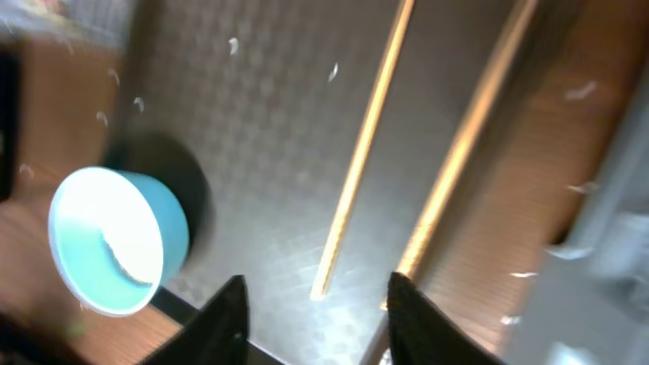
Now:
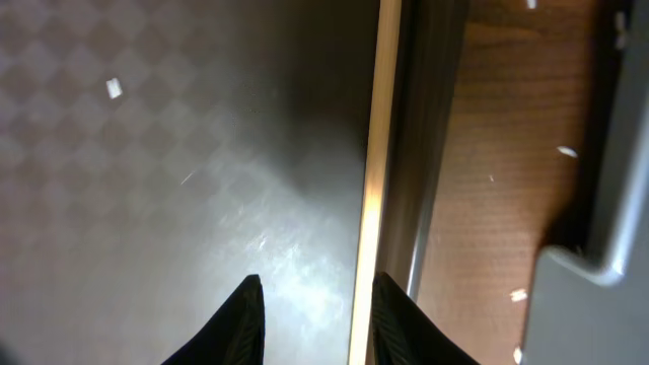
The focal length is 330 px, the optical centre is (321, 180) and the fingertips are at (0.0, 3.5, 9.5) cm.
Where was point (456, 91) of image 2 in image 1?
[516, 133]
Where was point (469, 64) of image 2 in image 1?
[529, 119]
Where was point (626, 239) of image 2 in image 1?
[598, 234]
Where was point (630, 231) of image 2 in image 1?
[601, 229]
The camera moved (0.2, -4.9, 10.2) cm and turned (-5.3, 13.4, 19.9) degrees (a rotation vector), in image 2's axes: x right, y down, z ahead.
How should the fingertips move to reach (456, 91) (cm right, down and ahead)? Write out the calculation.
In image 1: (516, 133)
Lens distortion: small
Without the rotation = (516, 133) rotated by (5.3, -13.4, -19.9) degrees = (398, 61)
Parallax in x = 398 - 456 = -58 px
Pixels from centre = 398 - 321 = 77 px
Depth = (focal length · move right - pixels from centre · move ahead) / parallax = (330 · 0.2 - 77 · 10.2) / (-58) = (66 - 785.4) / (-58) = -719.4 / (-58) = 12.4 cm
Right of the camera = (x - centre x) · depth / focal length = (456 - 321) · 12.4 / 330 = 5.1 cm
Down from the camera = (y - centre y) · depth / focal length = (91 - 180) · 12.4 / 330 = -3.3 cm
From the fingertips = (right, down, depth) - fingertips = (5.1, -3.3, 12.4) - (0.0, 3.5, 9.5) = (5.1, -6.8, 2.9) cm
Between the fingers? no
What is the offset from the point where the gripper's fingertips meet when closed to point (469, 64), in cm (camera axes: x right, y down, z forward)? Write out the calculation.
In image 1: (529, 119)
Lens distortion: small
Without the rotation = (529, 119) rotated by (5.3, -13.4, -19.9) degrees = (405, 45)
Parallax in x = 405 - 469 = -64 px
Pixels from centre = 405 - 321 = 84 px
Depth = (focal length · move right - pixels from centre · move ahead) / parallax = (330 · 0.2 - 84 · 10.2) / (-64) = (66 - 856.8) / (-64) = -790.8 / (-64) = 12.4 cm
Right of the camera = (x - centre x) · depth / focal length = (469 - 321) · 12.4 / 330 = 5.6 cm
Down from the camera = (y - centre y) · depth / focal length = (64 - 180) · 12.4 / 330 = -4.4 cm
From the fingertips = (right, down, depth) - fingertips = (5.6, -4.4, 12.4) - (0.0, 3.5, 9.5) = (5.6, -7.9, 2.9) cm
Between the fingers? no
